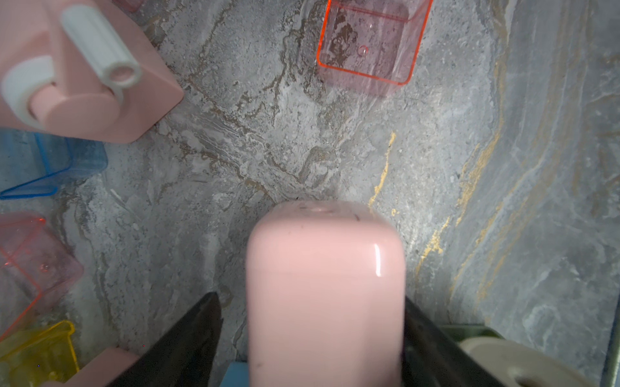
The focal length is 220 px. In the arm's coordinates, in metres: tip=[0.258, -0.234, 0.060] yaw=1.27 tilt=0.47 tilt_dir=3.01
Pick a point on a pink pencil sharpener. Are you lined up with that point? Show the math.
Pink pencil sharpener: pixel (325, 288)
Spot straight below the gripper: (306, 305)
Error right in the image ≈ 0.008 m
Error up in the image ≈ 0.020 m
Image right, in the arm's axes = (cos(yaw), sin(yaw)) = (cos(1.27), sin(1.27)) = (0.296, 0.955)
Image up, in the arm's axes = (-sin(yaw), cos(yaw)) = (-0.955, 0.296)
Move = error right × image right + error up × image up = 0.008 × (0.296, 0.955) + 0.020 × (-0.955, 0.296) = (-0.017, 0.014) m
New position = tip + move = (0.258, -0.234) + (-0.017, 0.014) = (0.241, -0.220) m
Length of the move = √((-0.017)² + 0.014²) = 0.022 m
Lined up (within 0.02 m)? 0.022 ≥ 0.02, so no
